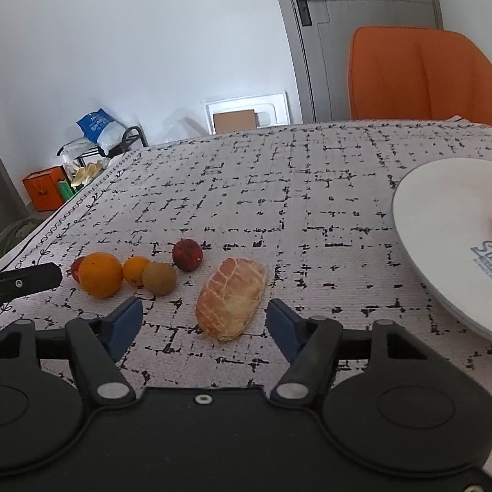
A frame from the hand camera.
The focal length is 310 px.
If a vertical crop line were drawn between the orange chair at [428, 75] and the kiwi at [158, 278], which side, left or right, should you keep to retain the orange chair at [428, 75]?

Right.

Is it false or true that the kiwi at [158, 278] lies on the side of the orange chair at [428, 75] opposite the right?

True.

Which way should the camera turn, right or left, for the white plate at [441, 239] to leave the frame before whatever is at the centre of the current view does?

Left.

